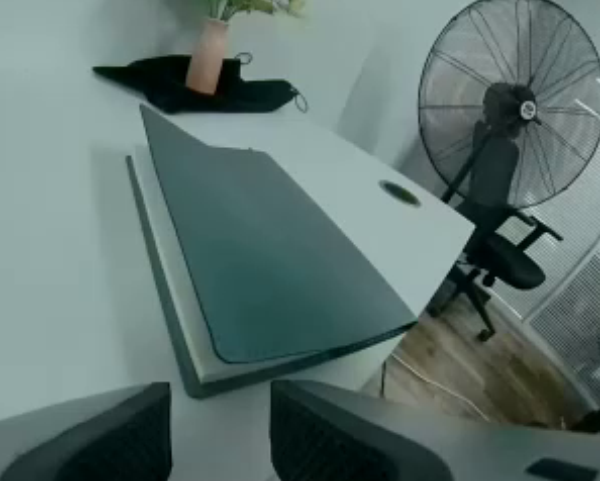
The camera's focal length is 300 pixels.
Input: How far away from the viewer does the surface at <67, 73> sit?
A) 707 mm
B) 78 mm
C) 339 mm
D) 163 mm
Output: C
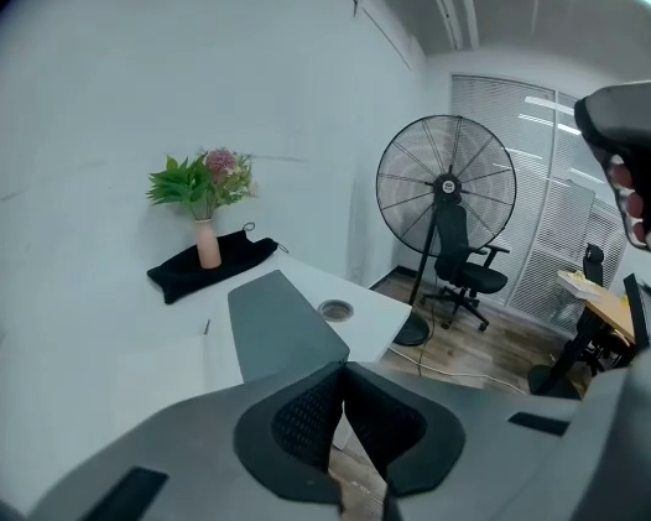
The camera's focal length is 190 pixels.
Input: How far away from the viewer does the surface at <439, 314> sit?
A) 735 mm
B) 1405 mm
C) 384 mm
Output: B
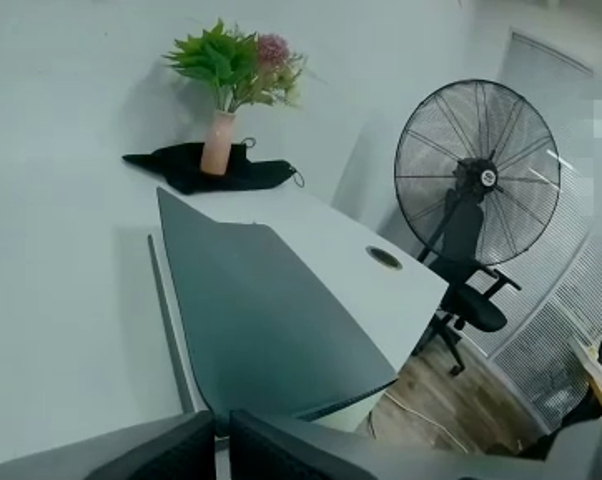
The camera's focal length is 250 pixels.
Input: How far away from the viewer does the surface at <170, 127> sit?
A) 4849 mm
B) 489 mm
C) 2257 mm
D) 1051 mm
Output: B
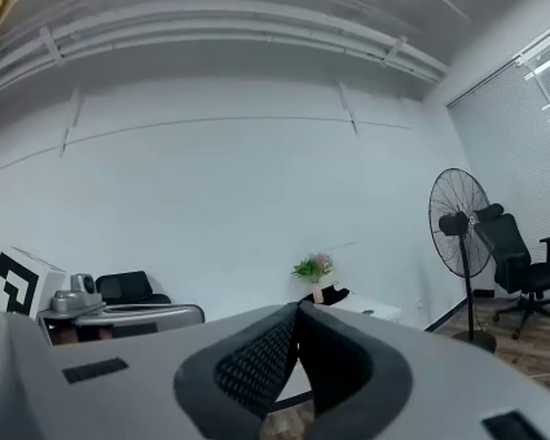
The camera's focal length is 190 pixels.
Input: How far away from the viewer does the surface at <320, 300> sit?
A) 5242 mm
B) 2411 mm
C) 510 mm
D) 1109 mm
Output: D
